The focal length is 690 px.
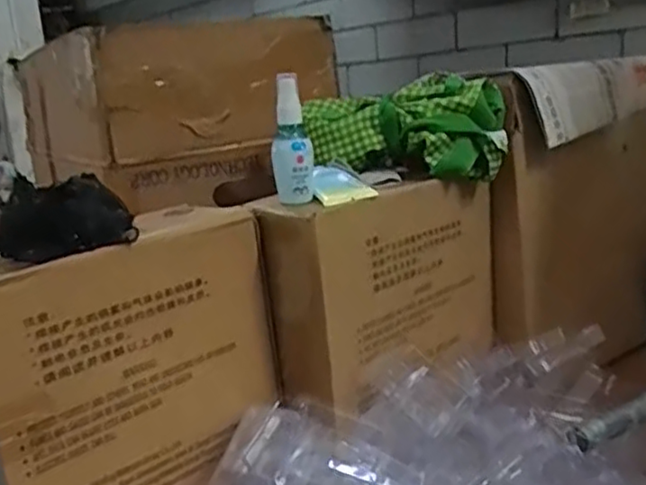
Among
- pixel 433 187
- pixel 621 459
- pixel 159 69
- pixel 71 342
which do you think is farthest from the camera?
pixel 159 69

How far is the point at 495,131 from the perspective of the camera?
0.73 m

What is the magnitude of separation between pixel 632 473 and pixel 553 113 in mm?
380

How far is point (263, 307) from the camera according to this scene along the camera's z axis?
65.8cm

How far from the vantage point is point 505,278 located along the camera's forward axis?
0.81 metres

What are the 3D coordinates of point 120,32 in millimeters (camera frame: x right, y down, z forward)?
(-230, -239, 789)

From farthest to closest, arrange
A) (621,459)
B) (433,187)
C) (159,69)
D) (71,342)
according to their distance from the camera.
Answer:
(159,69), (433,187), (621,459), (71,342)

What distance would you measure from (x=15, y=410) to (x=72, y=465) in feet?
0.23

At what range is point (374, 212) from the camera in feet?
2.16

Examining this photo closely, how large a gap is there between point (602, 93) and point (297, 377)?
0.50 m

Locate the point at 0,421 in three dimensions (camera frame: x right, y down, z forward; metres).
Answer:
(-0.232, 0.128, 0.499)

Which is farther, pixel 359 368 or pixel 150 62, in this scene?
pixel 150 62

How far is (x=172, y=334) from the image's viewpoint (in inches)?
23.59

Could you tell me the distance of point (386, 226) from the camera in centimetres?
67.5

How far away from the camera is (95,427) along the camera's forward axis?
0.55 meters

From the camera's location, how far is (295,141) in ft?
2.12

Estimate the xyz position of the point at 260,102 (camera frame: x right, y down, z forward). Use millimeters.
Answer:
(-76, -170, 843)

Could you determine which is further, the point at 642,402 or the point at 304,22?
the point at 304,22

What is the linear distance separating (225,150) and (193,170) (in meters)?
0.05

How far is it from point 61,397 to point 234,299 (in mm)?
171

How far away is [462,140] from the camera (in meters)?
0.71

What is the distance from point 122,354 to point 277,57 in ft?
1.47

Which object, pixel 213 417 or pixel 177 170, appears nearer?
pixel 213 417
